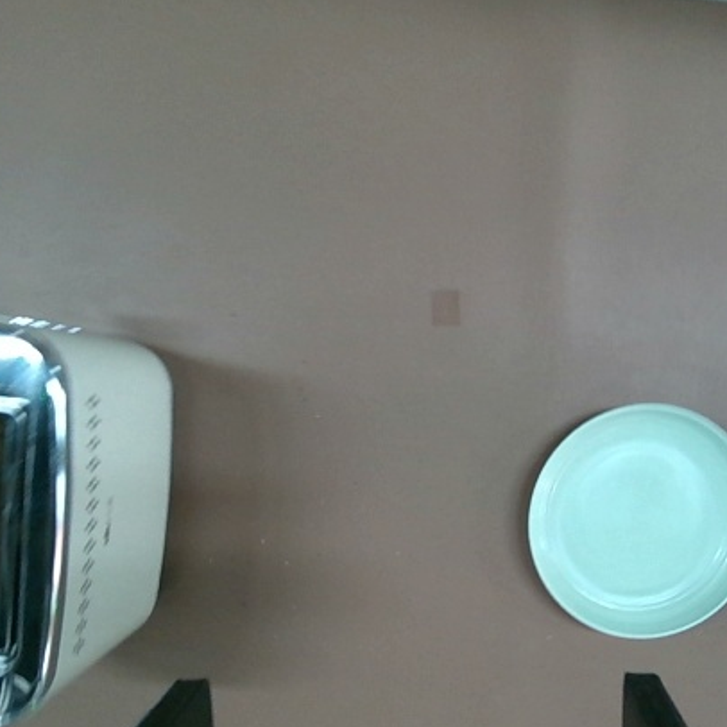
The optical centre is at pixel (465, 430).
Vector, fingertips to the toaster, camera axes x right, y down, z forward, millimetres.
[-242, -66, 233]

